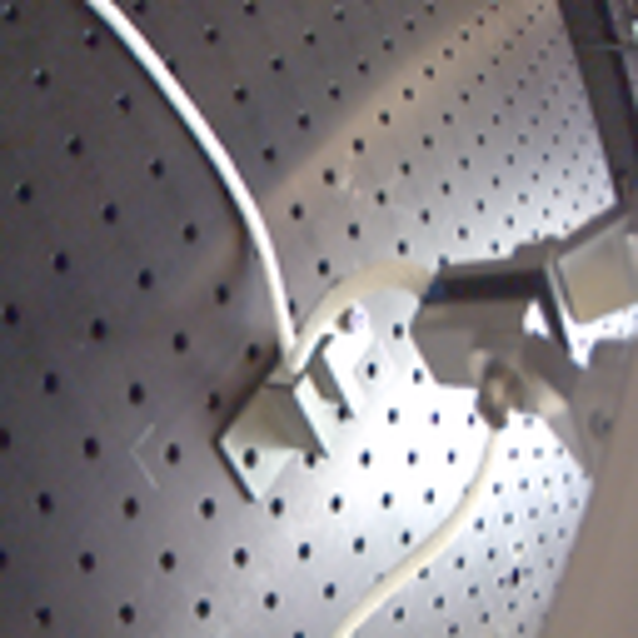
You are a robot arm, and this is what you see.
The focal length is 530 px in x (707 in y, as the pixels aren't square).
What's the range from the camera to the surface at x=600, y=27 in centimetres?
123.7
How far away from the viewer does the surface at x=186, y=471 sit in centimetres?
21.1
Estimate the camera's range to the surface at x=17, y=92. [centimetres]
16.9
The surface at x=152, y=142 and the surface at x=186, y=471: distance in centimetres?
10.3
